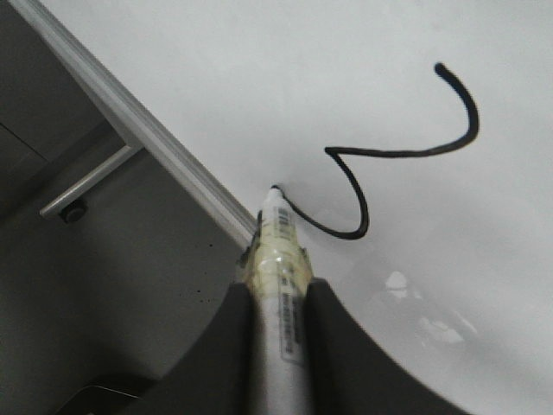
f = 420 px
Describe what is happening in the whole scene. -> A marker held in a gripper is touching a white, slightly shiny surface at one end of a curvy drawn line. The surface has a straight edge on the left, and beyond it a grey floor and a metal bar can be seen below.
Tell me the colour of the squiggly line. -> The squiggly line is black.
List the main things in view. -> In view are a marker, dark gripper fingers, a white surface with a squiggly black line, a metal bar and a grey floor.
How far from the camera would you say the tape-wrapped black marker seen at (x=278, y=260) is? Answer in a sentence. -> It's roughly 12.6 cm from the lens.
How far apart are point (x=408, y=140) and the tape-wrapped black marker seen at (x=278, y=260) in real space, point to point? Tell me briefly. -> Just about 6.0 cm.
Of point (x=408, y=140) and point (x=252, y=126), which sits deeper in the scene? Tell me briefly. -> Point (x=252, y=126), by depth.
